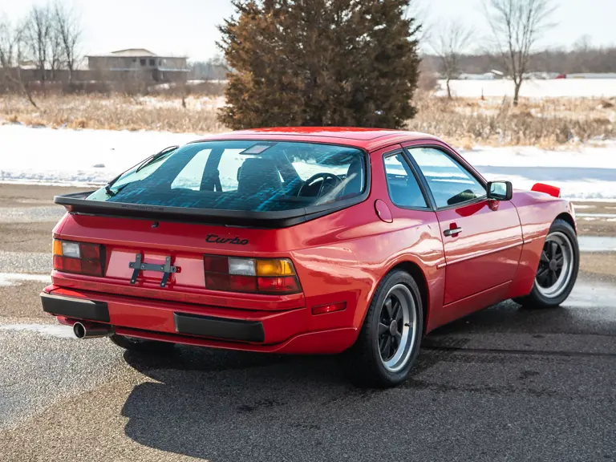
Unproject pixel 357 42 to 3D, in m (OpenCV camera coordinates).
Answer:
(1.13, -4.32, 18.91)

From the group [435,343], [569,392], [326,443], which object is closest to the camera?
[326,443]

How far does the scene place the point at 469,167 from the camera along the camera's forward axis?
5.53m

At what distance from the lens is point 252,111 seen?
19453mm

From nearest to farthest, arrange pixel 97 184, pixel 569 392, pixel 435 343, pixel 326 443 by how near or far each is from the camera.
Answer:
pixel 326 443
pixel 569 392
pixel 435 343
pixel 97 184

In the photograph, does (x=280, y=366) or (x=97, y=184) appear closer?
(x=280, y=366)

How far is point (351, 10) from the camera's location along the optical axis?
1872cm

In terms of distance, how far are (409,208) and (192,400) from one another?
63.1 inches

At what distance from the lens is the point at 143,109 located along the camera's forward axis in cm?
3675

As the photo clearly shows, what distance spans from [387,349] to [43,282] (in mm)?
3680

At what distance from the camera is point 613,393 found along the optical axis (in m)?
4.43

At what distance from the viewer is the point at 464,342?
5398 mm

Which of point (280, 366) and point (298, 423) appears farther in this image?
point (280, 366)

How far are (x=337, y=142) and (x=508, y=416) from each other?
1.81 meters

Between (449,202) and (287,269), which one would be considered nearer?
(287,269)

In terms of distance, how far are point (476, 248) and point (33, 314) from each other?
322 cm

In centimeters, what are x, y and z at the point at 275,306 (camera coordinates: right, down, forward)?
(-15, 36, 388)

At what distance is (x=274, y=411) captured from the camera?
412 cm

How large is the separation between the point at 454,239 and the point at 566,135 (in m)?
22.3

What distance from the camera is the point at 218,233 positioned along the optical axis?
3945 millimetres

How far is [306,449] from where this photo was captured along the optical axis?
3.63 meters

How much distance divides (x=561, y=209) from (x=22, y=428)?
418 cm

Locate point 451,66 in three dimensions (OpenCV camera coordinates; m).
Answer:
(11.77, -13.48, 67.69)
